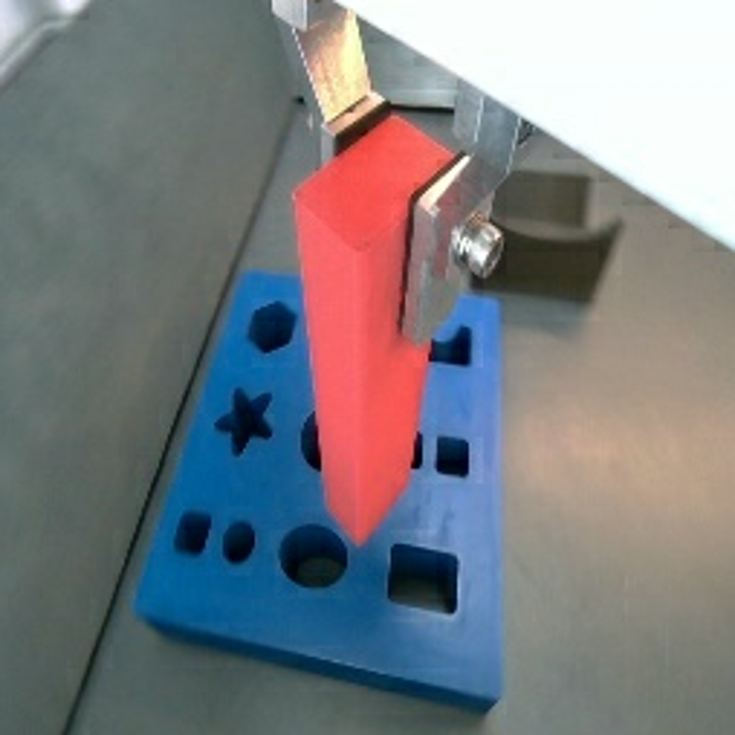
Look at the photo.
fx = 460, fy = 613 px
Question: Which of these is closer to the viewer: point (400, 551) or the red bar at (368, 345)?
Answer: the red bar at (368, 345)

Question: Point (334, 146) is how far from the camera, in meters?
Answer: 0.127m

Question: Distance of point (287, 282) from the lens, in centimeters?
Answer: 40.4cm

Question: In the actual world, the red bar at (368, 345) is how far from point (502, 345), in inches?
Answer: 12.4in

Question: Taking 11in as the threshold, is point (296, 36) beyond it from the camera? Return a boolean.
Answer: false

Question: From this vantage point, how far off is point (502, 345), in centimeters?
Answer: 42.7cm

